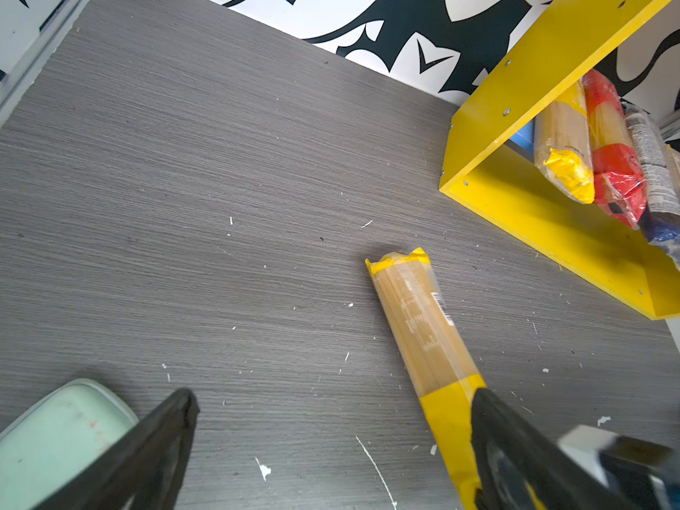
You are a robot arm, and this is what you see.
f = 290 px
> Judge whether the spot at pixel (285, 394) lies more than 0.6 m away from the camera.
No.
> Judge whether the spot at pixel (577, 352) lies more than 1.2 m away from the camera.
No.
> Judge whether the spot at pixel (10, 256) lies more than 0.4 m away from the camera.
No.
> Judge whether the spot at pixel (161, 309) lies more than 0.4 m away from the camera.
No.
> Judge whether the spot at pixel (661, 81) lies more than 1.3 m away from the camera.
No.
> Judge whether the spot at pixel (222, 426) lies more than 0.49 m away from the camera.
No.
